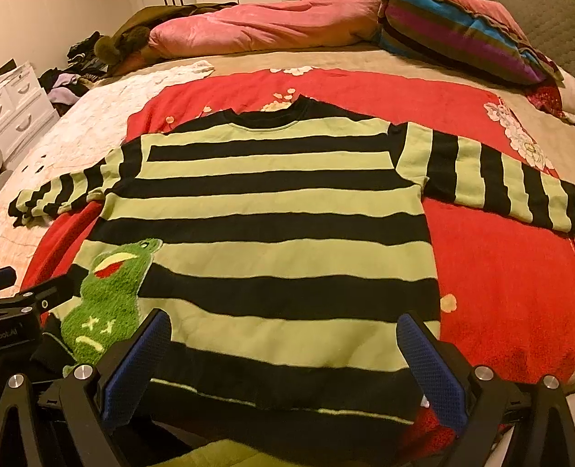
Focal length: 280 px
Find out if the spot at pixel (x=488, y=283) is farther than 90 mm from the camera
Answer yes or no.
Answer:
yes
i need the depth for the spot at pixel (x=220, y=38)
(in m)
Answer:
The spot at pixel (x=220, y=38) sits about 0.77 m away.
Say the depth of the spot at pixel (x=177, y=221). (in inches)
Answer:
Looks like 13 in.
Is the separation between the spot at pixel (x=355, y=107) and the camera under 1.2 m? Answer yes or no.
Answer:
yes
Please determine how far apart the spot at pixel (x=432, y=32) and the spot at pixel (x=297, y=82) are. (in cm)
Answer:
Best guess: 44 cm.
